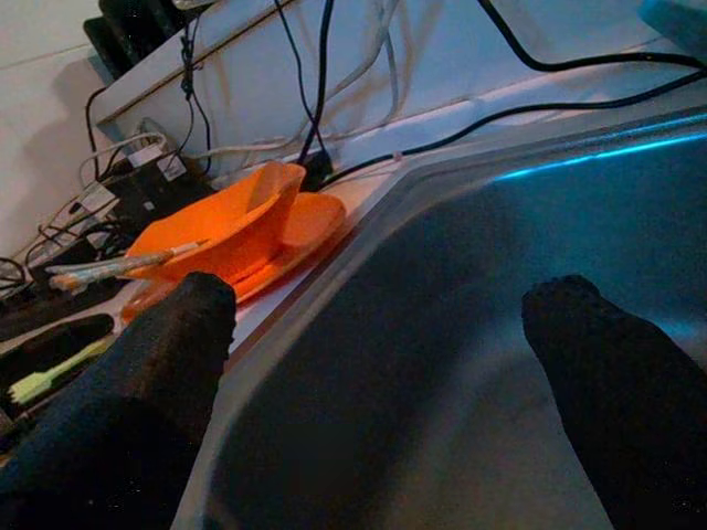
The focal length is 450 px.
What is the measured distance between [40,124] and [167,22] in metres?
0.298

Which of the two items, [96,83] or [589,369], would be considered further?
[96,83]

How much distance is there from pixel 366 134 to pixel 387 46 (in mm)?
108

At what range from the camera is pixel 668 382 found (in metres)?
0.065

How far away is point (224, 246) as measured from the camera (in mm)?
344

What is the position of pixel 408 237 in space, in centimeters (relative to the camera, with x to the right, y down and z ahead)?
(4.7, -1.9, 37.9)

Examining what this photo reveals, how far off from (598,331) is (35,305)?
0.689 meters

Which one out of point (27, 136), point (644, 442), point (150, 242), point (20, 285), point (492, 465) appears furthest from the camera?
point (27, 136)

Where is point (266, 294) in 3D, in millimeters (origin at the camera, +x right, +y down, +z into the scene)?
(-68, 27, 359)

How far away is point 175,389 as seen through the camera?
6.9 cm

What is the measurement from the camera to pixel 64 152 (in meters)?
0.790

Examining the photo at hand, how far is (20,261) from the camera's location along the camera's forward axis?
74.3 centimetres

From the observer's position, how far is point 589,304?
8.6cm

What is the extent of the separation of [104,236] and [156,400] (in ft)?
2.292

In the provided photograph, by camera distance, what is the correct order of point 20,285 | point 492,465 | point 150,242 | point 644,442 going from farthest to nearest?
point 20,285 > point 150,242 > point 492,465 > point 644,442

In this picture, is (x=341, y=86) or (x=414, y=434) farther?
(x=341, y=86)

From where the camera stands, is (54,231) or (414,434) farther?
(54,231)

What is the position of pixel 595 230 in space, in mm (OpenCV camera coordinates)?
(191, -24, 349)

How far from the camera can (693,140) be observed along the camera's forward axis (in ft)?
0.949

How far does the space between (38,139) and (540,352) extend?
91.2 cm

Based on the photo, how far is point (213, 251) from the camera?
0.340 m

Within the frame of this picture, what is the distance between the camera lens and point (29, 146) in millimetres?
756

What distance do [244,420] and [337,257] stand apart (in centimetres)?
14.9
